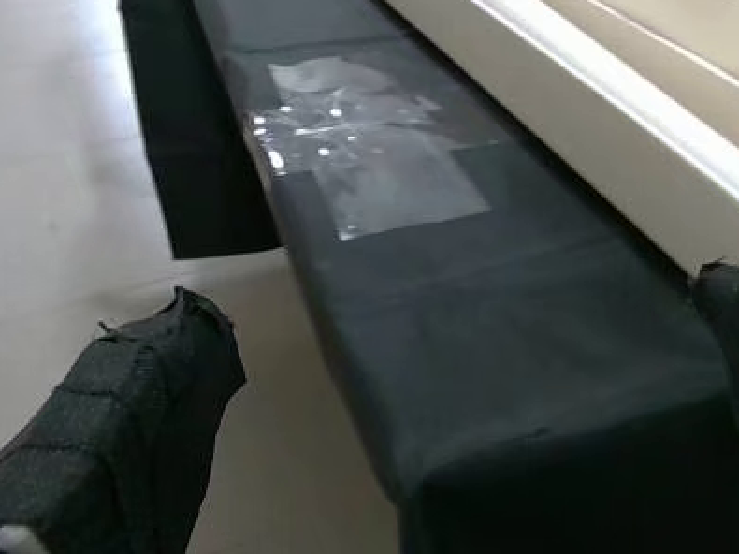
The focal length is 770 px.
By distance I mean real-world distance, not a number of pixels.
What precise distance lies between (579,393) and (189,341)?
124 mm

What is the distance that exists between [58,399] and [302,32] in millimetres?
346

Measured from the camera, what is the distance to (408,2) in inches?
15.56

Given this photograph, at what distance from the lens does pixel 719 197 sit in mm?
208

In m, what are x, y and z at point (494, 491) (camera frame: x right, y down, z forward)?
(0.030, 0.051, 0.182)

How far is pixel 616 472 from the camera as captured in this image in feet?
0.62

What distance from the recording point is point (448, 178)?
0.908 feet

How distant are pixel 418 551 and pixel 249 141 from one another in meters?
0.19

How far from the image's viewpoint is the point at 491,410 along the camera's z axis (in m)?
0.19

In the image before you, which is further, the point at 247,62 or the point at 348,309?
the point at 247,62

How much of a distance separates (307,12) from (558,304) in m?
0.27

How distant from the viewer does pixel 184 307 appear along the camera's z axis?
9.7cm

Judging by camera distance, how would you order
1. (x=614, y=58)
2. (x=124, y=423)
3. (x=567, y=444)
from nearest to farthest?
(x=124, y=423)
(x=567, y=444)
(x=614, y=58)

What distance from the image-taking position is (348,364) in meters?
0.21

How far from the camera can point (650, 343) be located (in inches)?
8.02

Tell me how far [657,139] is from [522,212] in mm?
51

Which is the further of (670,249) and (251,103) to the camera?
(251,103)

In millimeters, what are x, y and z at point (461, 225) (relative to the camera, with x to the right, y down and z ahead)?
(31, -17, 252)

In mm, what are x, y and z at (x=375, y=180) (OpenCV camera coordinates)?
(2, -35, 277)

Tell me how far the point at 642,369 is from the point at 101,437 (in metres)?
0.16

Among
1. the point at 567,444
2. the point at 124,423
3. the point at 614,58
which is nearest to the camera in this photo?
the point at 124,423

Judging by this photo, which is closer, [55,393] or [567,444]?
[55,393]

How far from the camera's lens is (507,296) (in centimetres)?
22.2
